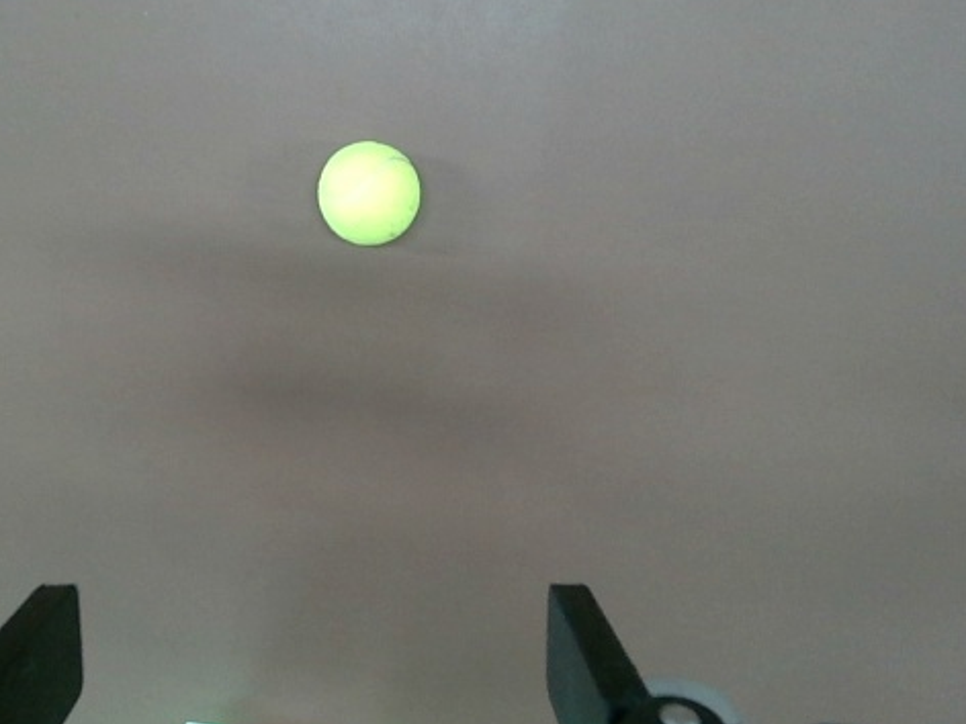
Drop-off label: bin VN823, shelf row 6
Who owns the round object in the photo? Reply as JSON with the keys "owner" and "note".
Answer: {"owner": null, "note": "The photo can't show who owns it."}
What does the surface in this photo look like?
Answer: It is a plain, smooth grey-brown surface with some soft, darker shadows on it.
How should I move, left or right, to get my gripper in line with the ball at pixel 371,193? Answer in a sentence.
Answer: That's right.
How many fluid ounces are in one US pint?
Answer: 16 US fluid ounces
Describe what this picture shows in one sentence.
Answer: A bright yellow-green ball rests on a plain grey-brown surface, with the dark tips of a gripper showing at the bottom edge.
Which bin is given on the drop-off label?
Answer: Bin VN823
